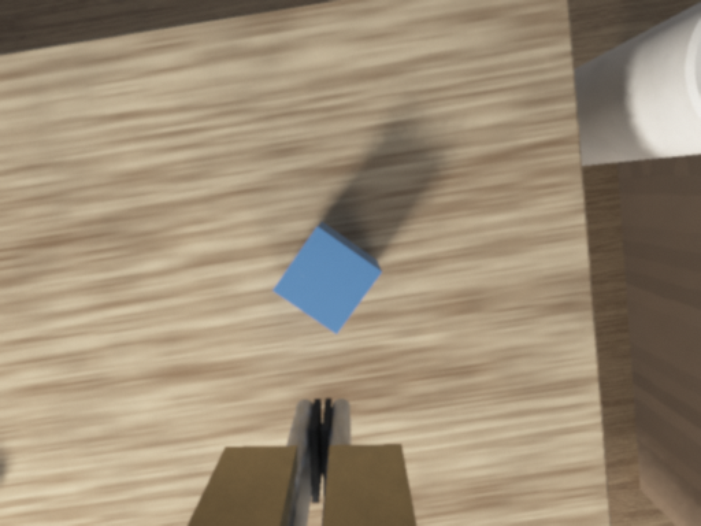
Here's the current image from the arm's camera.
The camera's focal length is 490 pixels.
What's the distance from my viewpoint to the cube at (329, 277)? [cm]
25.4
Along the viewing direction, how far away is the spot at (645, 180)? [cm]
81.2
How do the spot at (71, 78) and the spot at (620, 507) compare, which is closer to the camera?
spot at (71, 78)
Depth of the spot at (99, 274) from the viewer? [cm]
29.4
What's the camera's distance to the spot at (507, 126)? [cm]
28.3
Checking: how far is the spot at (666, 426) from my camera right now? [cm]
86.1
